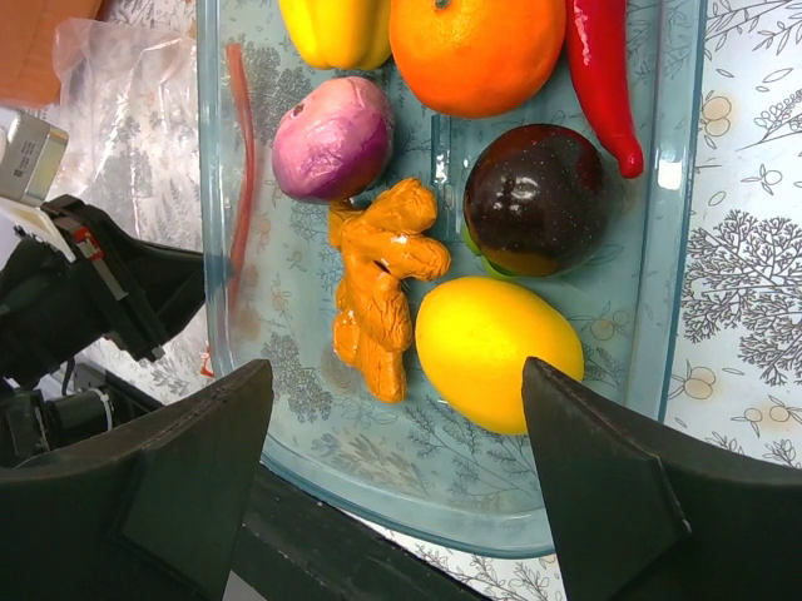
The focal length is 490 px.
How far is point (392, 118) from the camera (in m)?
0.27
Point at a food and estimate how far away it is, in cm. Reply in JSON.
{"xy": [471, 56], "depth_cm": 19.4}
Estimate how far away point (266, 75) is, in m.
0.37
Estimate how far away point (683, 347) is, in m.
0.22
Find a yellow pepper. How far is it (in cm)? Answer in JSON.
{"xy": [335, 34], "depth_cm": 26.2}
